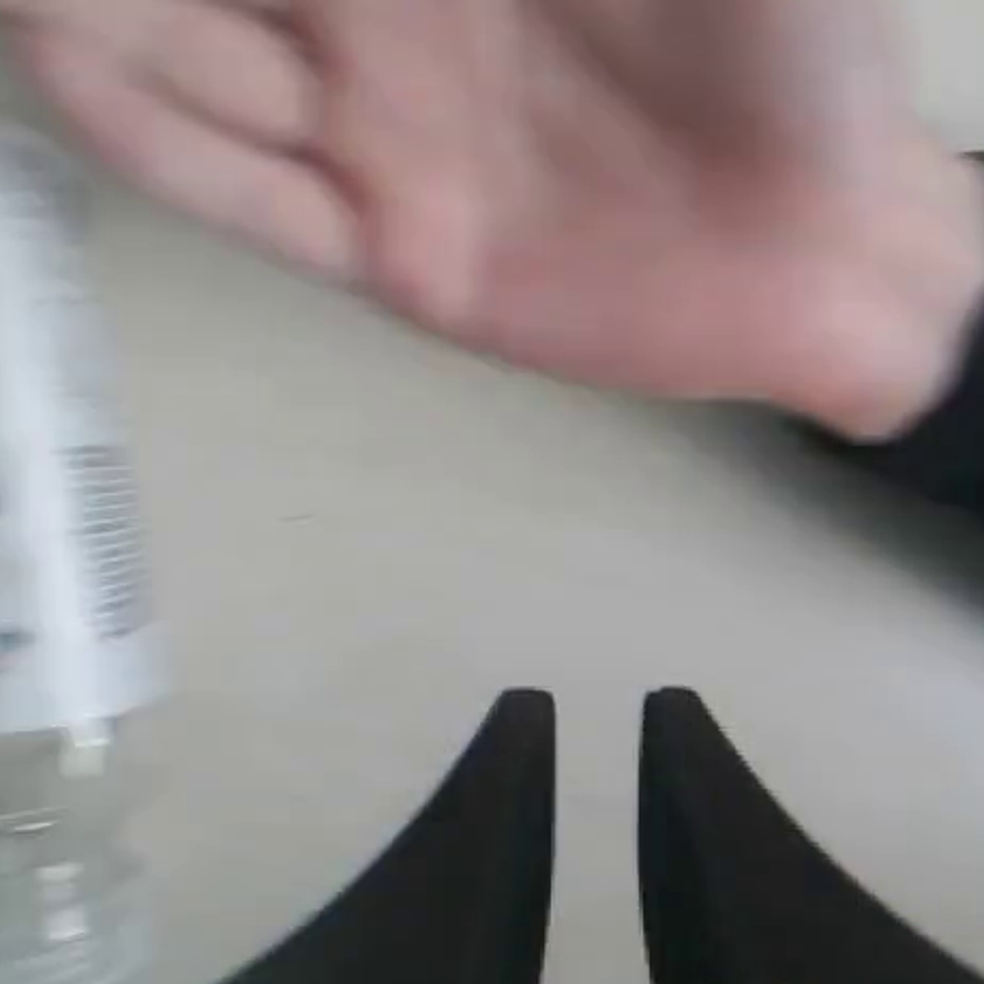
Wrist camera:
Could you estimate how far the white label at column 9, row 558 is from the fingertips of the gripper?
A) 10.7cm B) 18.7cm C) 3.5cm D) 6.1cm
B) 18.7cm
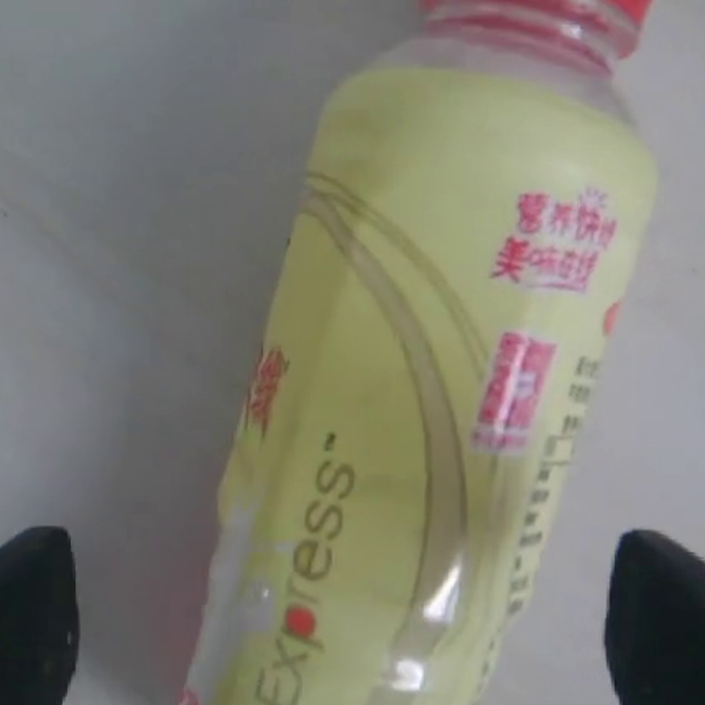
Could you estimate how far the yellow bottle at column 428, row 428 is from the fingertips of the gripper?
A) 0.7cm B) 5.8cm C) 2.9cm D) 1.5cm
C) 2.9cm
